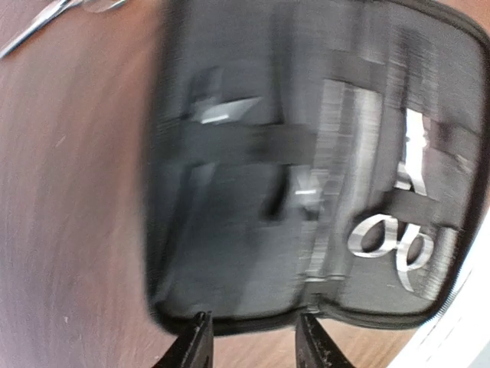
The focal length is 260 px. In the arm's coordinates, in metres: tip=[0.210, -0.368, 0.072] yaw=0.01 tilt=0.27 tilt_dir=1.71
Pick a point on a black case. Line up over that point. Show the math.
Black case: pixel (286, 101)
Spot straight below the gripper: (257, 267)
Gap right in the picture: about 0.015 m
Gap up in the picture: about 0.094 m
Picture right, in the arm's axes = (cos(yaw), sin(yaw)) = (cos(0.01), sin(0.01)) = (1.000, 0.010)
Picture up, in the arm's axes = (-sin(yaw), cos(yaw)) = (-0.010, 1.000)
Move = gap right * picture right + gap up * picture up = 0.015 * (1.000, 0.010) + 0.094 * (-0.010, 1.000) = (0.014, 0.094) m
Goal = tip + move = (0.210, -0.368) + (0.014, 0.094) = (0.224, -0.274) m
Distance to move = sqrt(0.014^2 + 0.094^2) = 0.095 m
Lined up already (within 0.02 m)? 0.095 >= 0.02, so no
